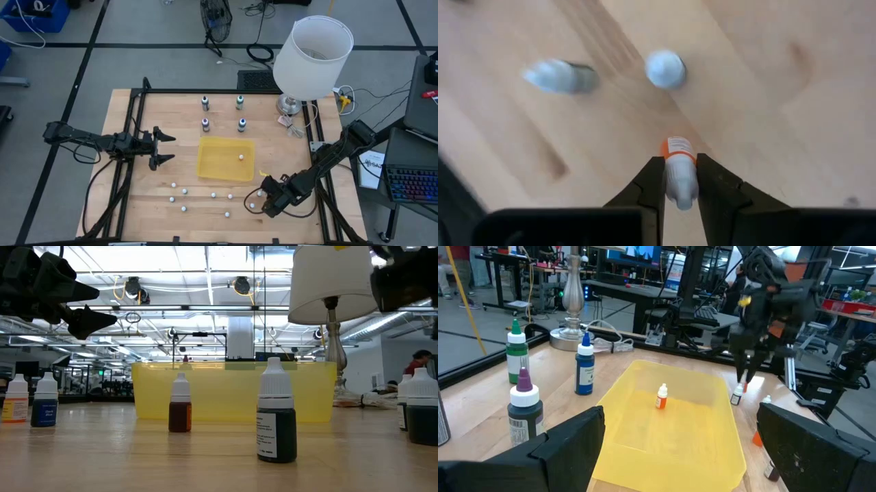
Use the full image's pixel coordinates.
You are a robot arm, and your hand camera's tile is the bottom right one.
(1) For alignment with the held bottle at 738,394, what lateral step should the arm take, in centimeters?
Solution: right: 16.5
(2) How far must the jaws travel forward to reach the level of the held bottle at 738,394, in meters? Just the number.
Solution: 0.349
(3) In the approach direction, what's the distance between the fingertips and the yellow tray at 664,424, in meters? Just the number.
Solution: 0.232
